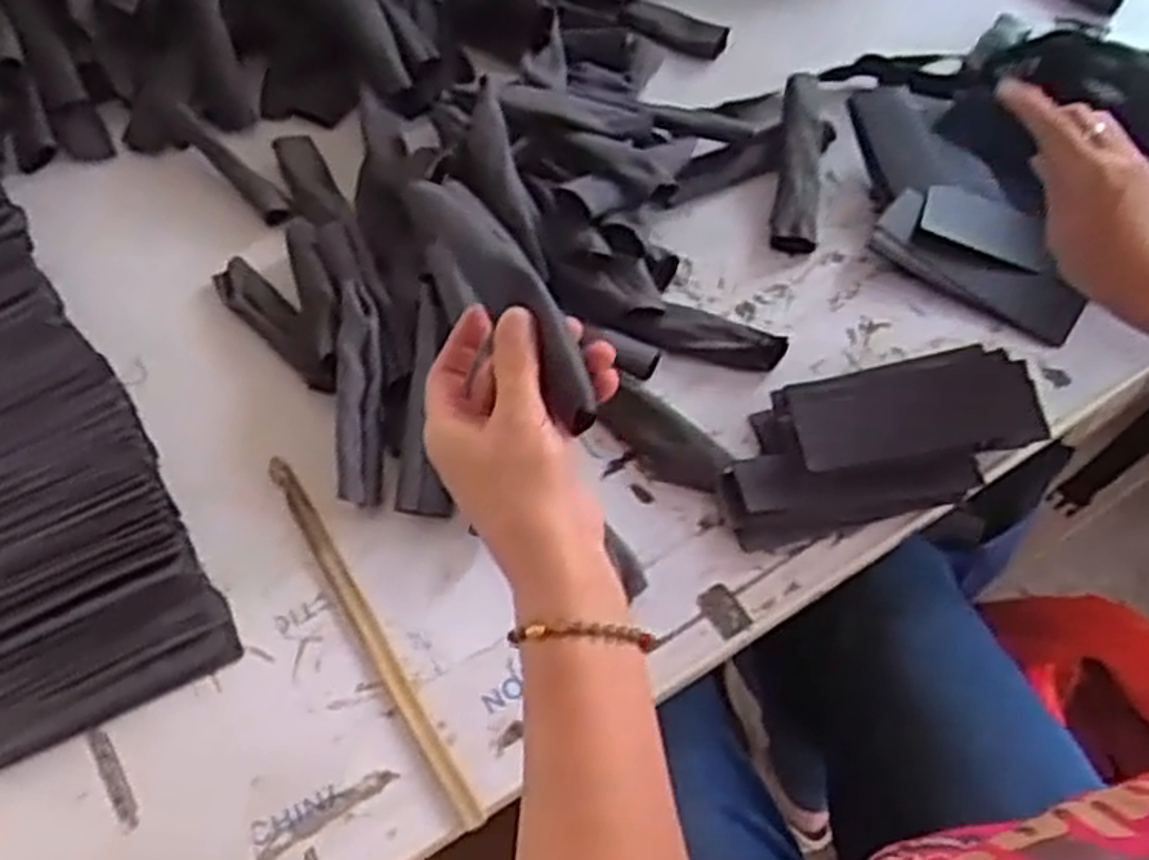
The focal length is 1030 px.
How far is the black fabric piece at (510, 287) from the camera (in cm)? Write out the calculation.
Endpoints: (415, 180), (592, 423)
Actual size ~ 15.0 cm
Apparent size = sqrt((592 - 415)**2 + (423 - 180)**2) = 301 px
Distance = focal length * actual size / apparent size = 1030 * 15.0 / 301 = 51.3 cm
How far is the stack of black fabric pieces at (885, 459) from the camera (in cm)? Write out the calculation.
Endpoints: (721, 482), (1039, 401)
Actual size ~ 20.9 cm
Apparent size = sqrt((1039 - 721)**2 + (482 - 401)**2) = 328 px
Distance = focal length * actual size / apparent size = 1030 * 20.9 / 328 = 65.6 cm
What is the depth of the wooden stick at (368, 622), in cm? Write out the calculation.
Endpoints: (271, 459), (477, 826)
Actual size ~ 25.4 cm
Apparent size = sqrt((477 - 271)**2 + (826 - 459)**2) = 421 px
Distance = focal length * actual size / apparent size = 1030 * 25.4 / 421 = 62.1 cm
